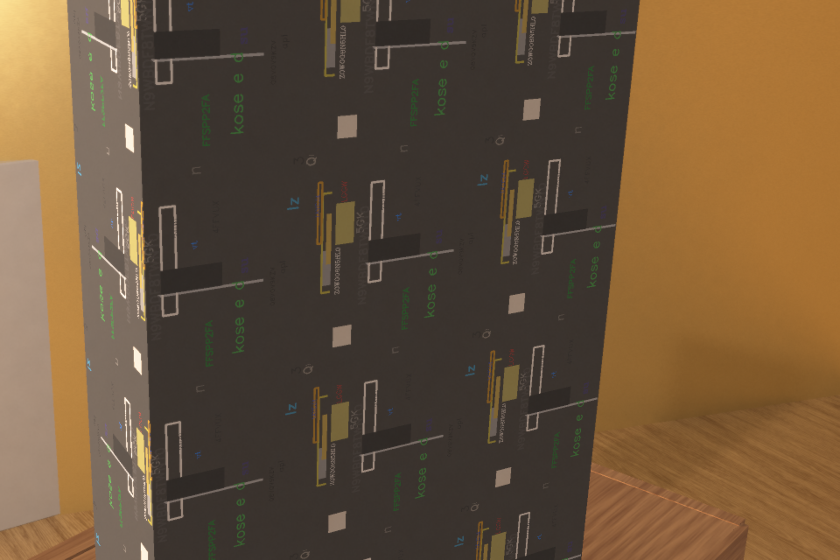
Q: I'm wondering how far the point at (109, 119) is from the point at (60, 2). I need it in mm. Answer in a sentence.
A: From the point at (60, 2) to the point at (109, 119) it is 2772 millimetres.
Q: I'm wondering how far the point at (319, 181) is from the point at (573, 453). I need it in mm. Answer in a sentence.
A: From the point at (573, 453) to the point at (319, 181) it is 157 millimetres.
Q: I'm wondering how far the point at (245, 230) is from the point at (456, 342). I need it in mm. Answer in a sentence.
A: From the point at (456, 342) to the point at (245, 230) it is 90 millimetres.
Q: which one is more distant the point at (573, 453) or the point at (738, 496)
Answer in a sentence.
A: Of the pair the point at (573, 453) and the point at (738, 496), the one farther out is the point at (738, 496).
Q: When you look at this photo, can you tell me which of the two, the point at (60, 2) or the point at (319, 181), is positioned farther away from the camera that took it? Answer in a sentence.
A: Of the point at (60, 2) and the point at (319, 181), the one with the larger depth is the point at (60, 2).
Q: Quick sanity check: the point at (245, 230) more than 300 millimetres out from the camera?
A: Yes
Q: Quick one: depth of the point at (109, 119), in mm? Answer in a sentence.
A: The distance from the camera to the point at (109, 119) is 357 millimetres.
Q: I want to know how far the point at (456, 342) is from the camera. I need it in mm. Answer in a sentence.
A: The photo places the point at (456, 342) at a depth of 416 millimetres.
